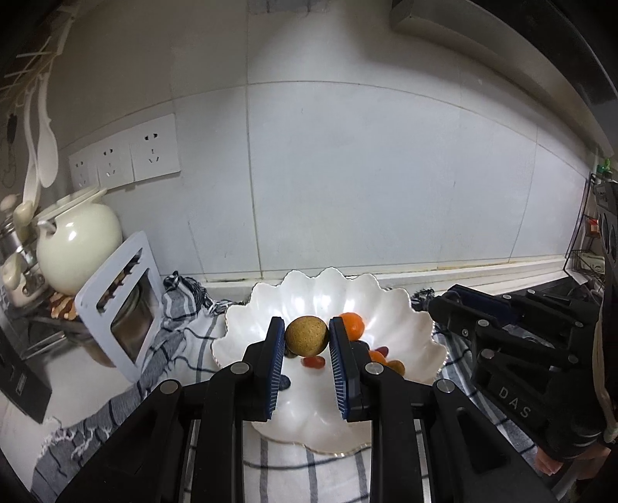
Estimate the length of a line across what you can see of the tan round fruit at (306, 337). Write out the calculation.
Actual span ~ 2.2 cm
Opposite edges: (306, 315), (306, 357)
Span in pixels = 357 - 315 = 42 px
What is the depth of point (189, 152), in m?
0.287
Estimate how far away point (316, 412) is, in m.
0.243
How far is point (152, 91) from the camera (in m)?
0.224
